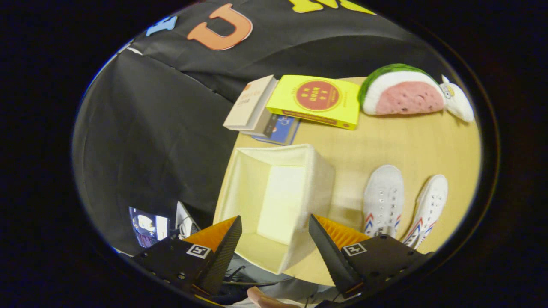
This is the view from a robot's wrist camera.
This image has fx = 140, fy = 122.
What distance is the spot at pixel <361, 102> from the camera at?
29.4 cm.
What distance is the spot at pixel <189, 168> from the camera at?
80.4 cm.
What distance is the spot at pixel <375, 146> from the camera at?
28.6 cm.
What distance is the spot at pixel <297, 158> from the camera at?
29.3 cm.
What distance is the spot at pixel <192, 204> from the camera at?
86.6 cm.
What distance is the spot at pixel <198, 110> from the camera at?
72.8 cm.
